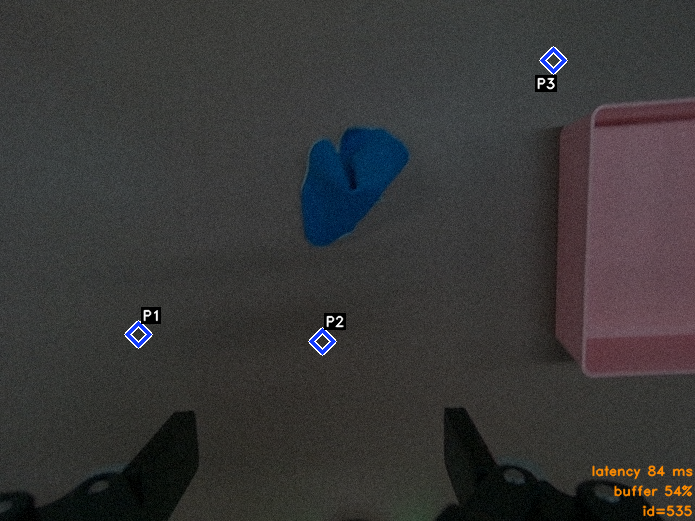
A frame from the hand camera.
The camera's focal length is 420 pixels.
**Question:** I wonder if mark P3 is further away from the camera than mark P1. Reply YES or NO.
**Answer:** NO

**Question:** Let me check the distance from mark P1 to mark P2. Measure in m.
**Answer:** 0.288

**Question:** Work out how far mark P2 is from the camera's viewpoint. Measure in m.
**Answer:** 0.632

